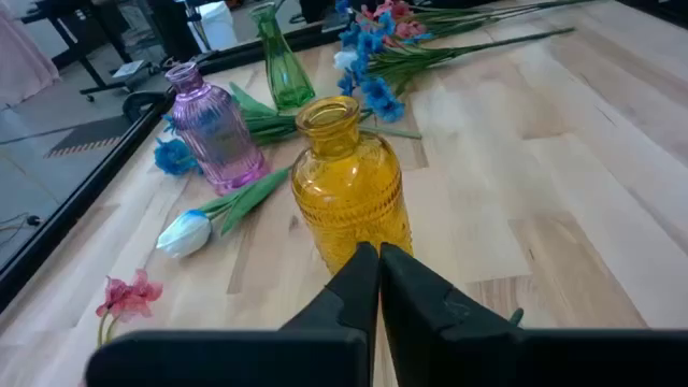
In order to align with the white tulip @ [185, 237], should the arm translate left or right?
Confirmed: left.
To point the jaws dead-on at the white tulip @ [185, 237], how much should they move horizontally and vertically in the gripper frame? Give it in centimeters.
Move 15.4 cm to the left and 8.3 cm down.
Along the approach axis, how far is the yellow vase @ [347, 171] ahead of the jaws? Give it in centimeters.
8.5 cm more.
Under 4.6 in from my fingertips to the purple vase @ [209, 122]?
no
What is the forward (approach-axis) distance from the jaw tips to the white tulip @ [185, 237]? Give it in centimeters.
17.9 cm along the approach axis.
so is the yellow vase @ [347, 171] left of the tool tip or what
yes
